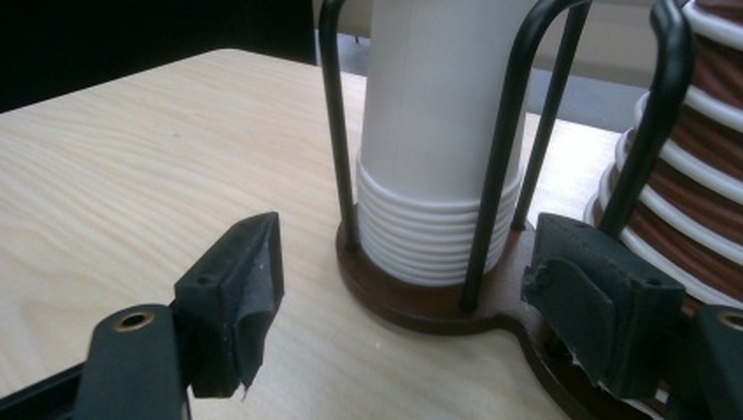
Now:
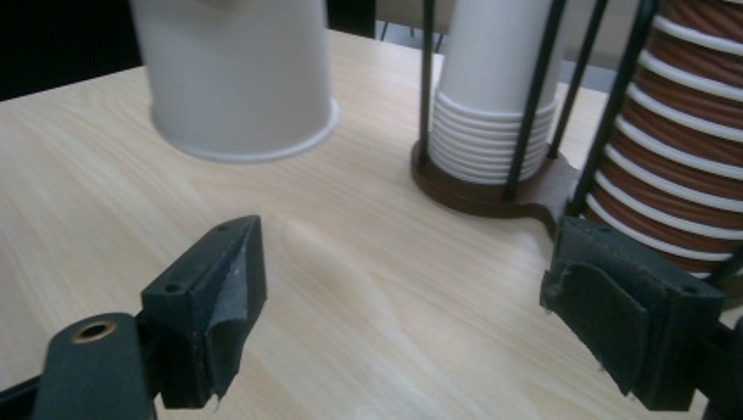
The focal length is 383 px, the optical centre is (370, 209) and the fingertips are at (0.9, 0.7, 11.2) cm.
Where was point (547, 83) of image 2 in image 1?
[510, 156]
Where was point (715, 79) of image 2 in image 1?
out of view
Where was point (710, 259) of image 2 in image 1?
out of view
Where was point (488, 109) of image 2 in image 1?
[429, 198]
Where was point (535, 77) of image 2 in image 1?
[492, 155]
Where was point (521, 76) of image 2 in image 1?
[473, 154]
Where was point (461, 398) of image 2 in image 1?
out of view
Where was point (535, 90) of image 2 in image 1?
[495, 169]
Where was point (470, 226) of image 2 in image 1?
[418, 354]
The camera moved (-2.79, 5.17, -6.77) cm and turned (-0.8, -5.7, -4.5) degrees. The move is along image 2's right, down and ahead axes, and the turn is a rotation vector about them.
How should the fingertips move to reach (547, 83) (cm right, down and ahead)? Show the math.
Match in image 1: (510, 156)
Lens distortion: small
Without the rotation = (510, 156) rotated by (0.8, 5.7, 4.5) degrees = (559, 161)
Shift in y = 161 − 83 = 78 px
Pixels from centre = 161 − 209 = -48 px
Depth = (focal length × move down − pixels from centre × move ahead) ÷ shift = (383 × 5.17 − (-48) × (-6.77)) ÷ 78 = (1980.11 − 324.96) ÷ 78 = 1655.15 ÷ 78 = 21.2 cm
Right of the camera = (x − centre x) × depth ÷ focal length = (547 − 370) × 21.2 ÷ 383 = 9.8 cm
Down from the camera = (y − centre y) × depth ÷ focal length = (83 − 209) × 21.2 ÷ 383 = -7.0 cm
From the fingertips = (right, down, depth) − fingertips = (9.8, -7.0, 21.2) − (0.9, 0.7, 11.2) = (8.9, -7.7, 10.0) cm
Between the fingers? no
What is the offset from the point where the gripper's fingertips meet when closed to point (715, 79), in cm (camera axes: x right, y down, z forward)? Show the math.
Match in image 1: out of view, so can't triangulate
Depth by eye ≈ 13.3 cm
Right of the camera = (x − centre x) × depth ÷ focal length = (715 − 370) × 13.3 ÷ 383 = 12.0 cm
Down from the camera = (y − centre y) × depth ÷ focal length = (79 − 209) × 13.3 ÷ 383 = -4.5 cm
From the fingertips = (right, down, depth) − fingertips = (12.0, -4.5, 13.3) − (0.9, 0.7, 11.2) = (11.1, -5.2, 2.1) cm
Between the fingers? no
